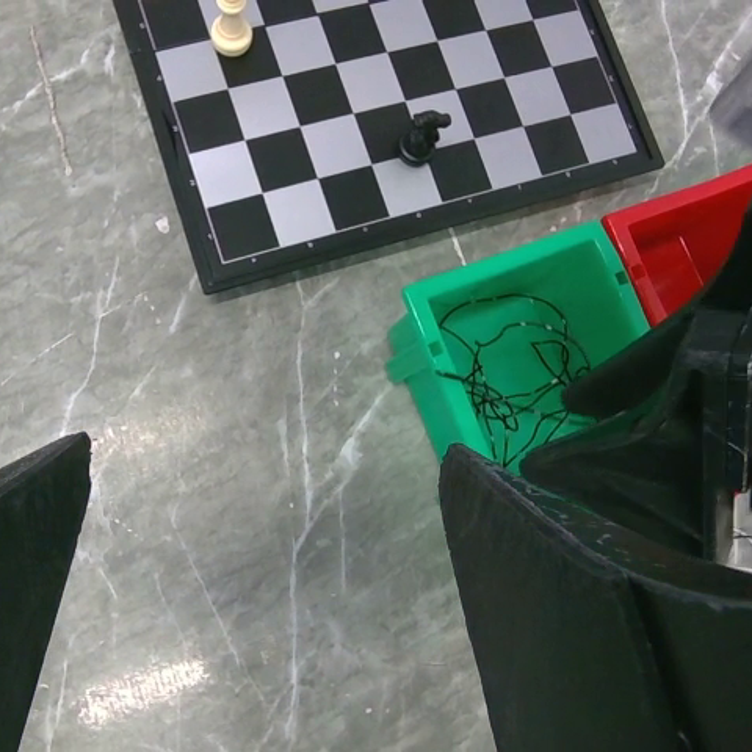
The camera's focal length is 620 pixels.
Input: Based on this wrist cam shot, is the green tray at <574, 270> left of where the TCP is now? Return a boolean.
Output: False
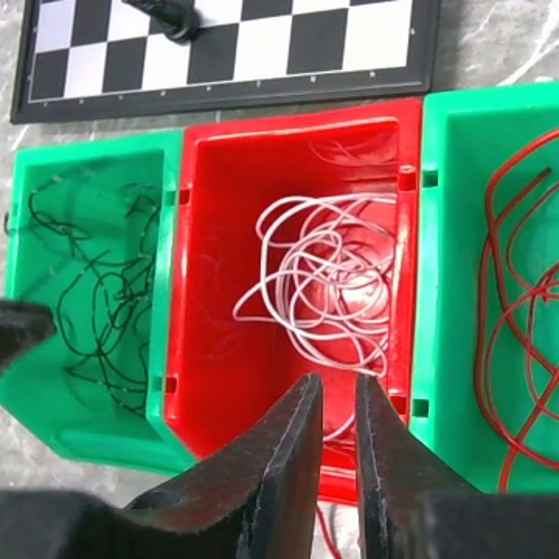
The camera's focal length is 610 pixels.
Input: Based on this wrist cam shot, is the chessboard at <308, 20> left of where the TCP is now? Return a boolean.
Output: True
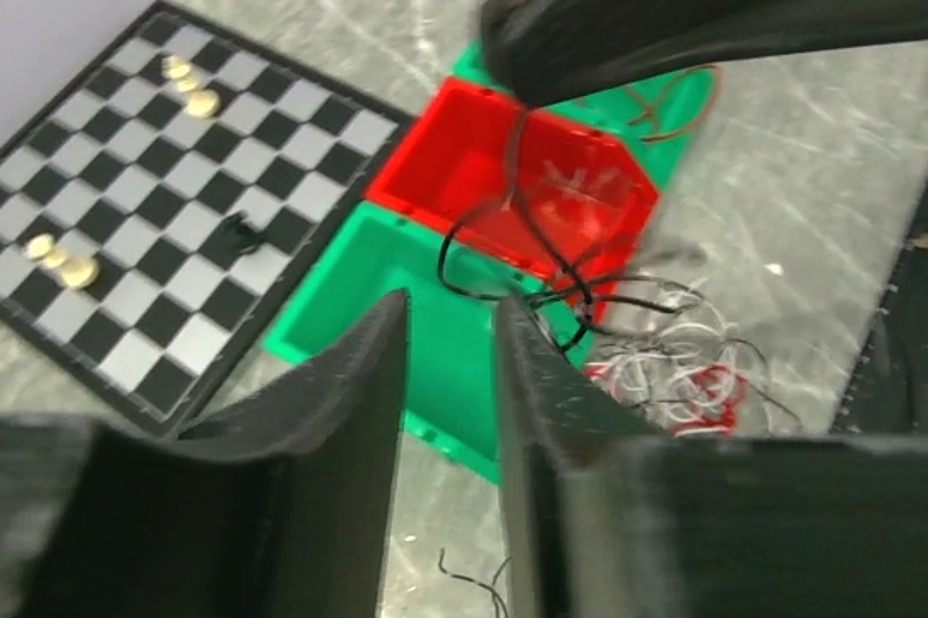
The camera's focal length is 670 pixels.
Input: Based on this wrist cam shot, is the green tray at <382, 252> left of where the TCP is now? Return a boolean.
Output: True
